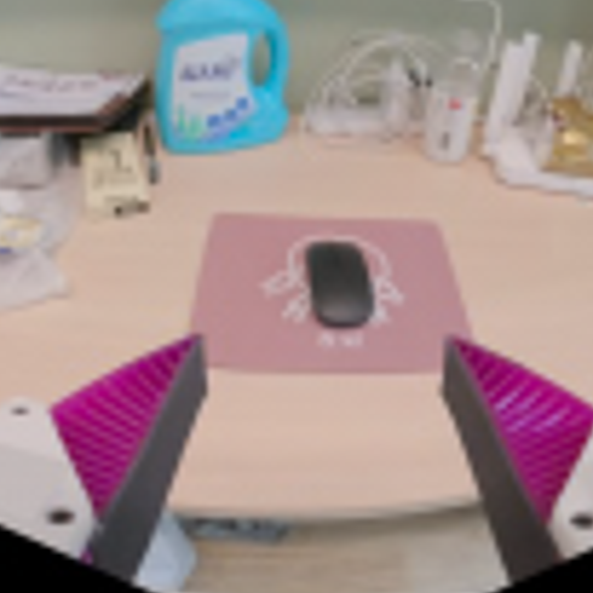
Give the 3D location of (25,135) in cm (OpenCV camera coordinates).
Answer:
(-34.9, -18.3, 55.3)

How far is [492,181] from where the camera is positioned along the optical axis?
2.113ft

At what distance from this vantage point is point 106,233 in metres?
0.537

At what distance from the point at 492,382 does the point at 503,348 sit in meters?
0.350

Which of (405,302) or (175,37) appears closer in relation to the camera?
(405,302)

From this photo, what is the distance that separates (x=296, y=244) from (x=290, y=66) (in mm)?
318

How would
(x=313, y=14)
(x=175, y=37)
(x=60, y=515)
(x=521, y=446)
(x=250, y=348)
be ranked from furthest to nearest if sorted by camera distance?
(x=313, y=14)
(x=175, y=37)
(x=250, y=348)
(x=521, y=446)
(x=60, y=515)

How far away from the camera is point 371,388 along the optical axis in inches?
16.68

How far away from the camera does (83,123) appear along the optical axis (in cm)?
54.4

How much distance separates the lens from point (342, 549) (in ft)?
3.334

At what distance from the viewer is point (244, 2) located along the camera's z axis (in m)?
0.529

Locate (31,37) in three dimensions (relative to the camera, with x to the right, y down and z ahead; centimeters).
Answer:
(-42.9, -37.5, 63.6)

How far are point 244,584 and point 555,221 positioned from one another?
0.926 metres

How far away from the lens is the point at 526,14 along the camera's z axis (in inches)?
24.68

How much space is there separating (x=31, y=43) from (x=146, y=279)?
477 millimetres

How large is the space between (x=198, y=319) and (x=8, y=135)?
36.4 centimetres

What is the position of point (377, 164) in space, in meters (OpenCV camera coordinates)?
(0.109, -0.177, 0.659)

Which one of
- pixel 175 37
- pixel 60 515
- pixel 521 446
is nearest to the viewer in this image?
pixel 60 515

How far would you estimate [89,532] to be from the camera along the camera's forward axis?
78 millimetres

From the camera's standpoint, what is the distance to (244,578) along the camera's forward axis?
3.152 feet

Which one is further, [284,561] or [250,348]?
[284,561]

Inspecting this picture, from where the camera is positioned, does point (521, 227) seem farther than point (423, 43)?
No

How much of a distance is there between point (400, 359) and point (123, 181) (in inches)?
14.32
